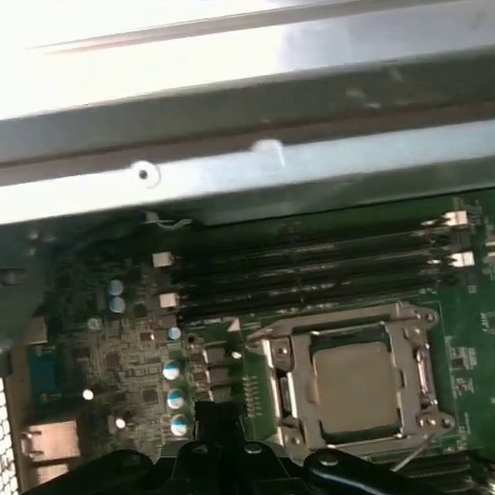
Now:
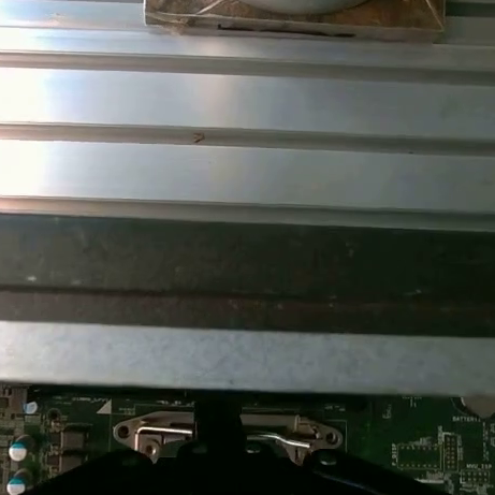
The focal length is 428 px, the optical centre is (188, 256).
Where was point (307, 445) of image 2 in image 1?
[411, 324]
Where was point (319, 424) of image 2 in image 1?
[417, 307]
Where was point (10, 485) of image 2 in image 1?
[170, 401]
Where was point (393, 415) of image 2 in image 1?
[478, 288]
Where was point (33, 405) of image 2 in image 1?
[177, 331]
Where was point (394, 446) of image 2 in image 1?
[483, 315]
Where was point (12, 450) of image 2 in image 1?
[166, 371]
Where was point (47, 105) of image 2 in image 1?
[123, 80]
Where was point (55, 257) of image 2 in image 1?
[386, 90]
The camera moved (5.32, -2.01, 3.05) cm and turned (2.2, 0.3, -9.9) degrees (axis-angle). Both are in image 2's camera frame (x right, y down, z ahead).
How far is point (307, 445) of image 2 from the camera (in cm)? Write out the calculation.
Same point in image 1: (411, 324)
Lens distortion: small
With the camera's turn undone = (411, 324) rotated by (-2.2, -0.3, 9.9) degrees = (394, 378)
Disparity in x = 394 - 307 = 87 px
Pixels from centre = 394 - 188 = 206 px
Depth = (focal length * move right - pixels from centre * move ahead) / disparity = (428 * 5.32 - 206 * 3.05) / 87 = (2276.96 - 628.3) / 87 = 1648.66 / 87 = 19.0 cm
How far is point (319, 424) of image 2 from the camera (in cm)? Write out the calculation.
Same point in image 1: (417, 307)
Lens distortion: small
With the camera's turn undone = (417, 307) rotated by (-2.2, -0.3, 9.9) degrees = (402, 362)
Disparity in x = 402 - 319 = 83 px
Pixels from centre = 402 - 188 = 214 px
Depth = (focal length * move right - pixels from centre * move ahead) / disparity = (428 * 5.32 - 214 * 3.05) / 83 = (2276.96 - 652.7) / 83 = 1624.26 / 83 = 19.6 cm
